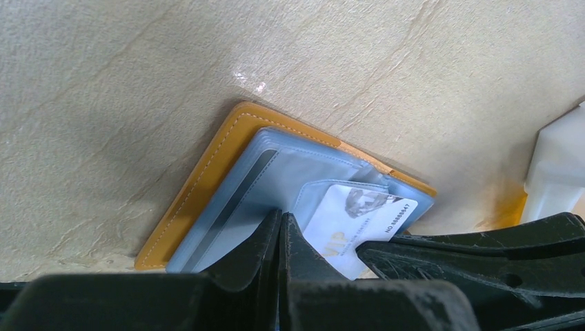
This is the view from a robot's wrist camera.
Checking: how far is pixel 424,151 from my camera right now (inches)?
Somewhere near 7.0 inches.

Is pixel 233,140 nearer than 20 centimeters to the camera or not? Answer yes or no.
yes

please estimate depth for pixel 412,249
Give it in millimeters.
It's roughly 176 millimeters from the lens.

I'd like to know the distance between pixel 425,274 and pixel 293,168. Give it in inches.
Just about 4.2 inches.

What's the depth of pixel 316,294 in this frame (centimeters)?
About 3.1 centimeters from the camera.

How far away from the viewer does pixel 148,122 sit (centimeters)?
I'd say 10.0 centimeters.

